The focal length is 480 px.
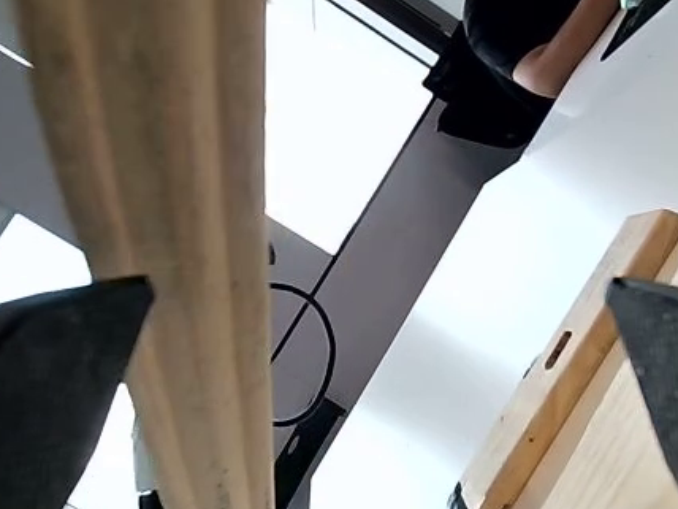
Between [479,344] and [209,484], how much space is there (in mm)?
371

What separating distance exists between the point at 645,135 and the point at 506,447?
1.043ft

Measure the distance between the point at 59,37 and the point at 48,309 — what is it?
7.5 centimetres

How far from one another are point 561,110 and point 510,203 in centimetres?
20.3

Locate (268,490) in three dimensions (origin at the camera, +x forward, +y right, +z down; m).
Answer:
(0.223, -0.033, 0.111)

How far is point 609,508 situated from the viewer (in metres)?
0.191

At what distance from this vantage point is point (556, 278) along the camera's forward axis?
427mm

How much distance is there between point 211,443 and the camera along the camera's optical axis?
0.184 m

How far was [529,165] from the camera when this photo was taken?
2.552ft

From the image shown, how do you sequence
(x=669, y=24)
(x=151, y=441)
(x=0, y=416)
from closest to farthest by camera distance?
(x=0, y=416) → (x=151, y=441) → (x=669, y=24)

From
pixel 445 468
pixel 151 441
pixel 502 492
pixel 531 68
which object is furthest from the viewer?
pixel 531 68

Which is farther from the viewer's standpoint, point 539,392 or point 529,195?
point 529,195

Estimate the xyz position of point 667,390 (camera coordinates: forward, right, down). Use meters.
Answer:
(0.071, 0.051, 0.021)

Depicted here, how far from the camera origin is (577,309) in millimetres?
314

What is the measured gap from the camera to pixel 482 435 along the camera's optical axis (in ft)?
1.247

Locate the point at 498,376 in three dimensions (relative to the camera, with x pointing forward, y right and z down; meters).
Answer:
(0.421, 0.143, 0.110)

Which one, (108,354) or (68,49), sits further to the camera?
(68,49)

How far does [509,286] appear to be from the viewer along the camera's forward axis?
53.2cm

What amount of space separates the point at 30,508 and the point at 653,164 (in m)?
0.452

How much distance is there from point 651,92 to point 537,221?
17.1cm

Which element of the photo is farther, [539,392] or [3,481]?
[539,392]

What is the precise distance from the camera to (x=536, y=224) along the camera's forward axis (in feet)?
1.865

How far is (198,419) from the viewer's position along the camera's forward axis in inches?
6.88
